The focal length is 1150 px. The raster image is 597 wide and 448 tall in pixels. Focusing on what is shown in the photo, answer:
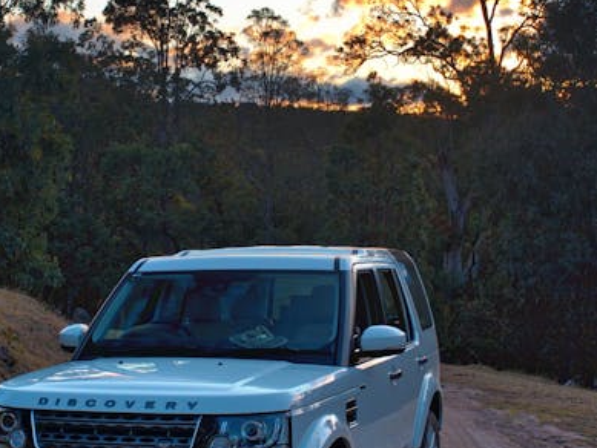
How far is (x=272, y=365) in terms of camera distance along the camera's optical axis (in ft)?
22.7

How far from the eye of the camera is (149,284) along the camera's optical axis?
7.97 m

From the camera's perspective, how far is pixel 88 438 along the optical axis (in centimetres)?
618

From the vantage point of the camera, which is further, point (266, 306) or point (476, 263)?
point (476, 263)

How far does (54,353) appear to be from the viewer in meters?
18.2

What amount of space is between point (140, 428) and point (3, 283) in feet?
104

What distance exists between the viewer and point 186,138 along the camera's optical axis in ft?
196

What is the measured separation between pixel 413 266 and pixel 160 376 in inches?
164

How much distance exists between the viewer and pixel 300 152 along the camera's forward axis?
209 feet

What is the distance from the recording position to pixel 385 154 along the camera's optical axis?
2242 inches

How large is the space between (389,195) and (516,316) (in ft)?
48.1

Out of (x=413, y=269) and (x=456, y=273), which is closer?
(x=413, y=269)

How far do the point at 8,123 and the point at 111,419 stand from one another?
34.6 m

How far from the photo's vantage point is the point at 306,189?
204 feet

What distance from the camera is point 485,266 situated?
51.0 metres

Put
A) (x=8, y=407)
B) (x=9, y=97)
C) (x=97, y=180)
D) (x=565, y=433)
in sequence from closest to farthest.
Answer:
(x=8, y=407) < (x=565, y=433) < (x=9, y=97) < (x=97, y=180)

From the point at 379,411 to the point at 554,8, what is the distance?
42.1 metres

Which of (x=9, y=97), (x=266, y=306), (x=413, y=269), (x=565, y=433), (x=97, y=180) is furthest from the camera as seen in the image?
(x=97, y=180)

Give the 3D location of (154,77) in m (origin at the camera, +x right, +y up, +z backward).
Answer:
(-7.39, 7.51, -58.69)

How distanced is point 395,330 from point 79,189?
170ft

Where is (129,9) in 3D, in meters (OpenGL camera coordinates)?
(-8.52, 10.80, -57.78)

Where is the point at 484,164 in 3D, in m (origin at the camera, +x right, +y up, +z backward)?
(7.11, 2.26, -44.76)

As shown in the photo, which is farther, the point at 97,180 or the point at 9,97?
the point at 97,180
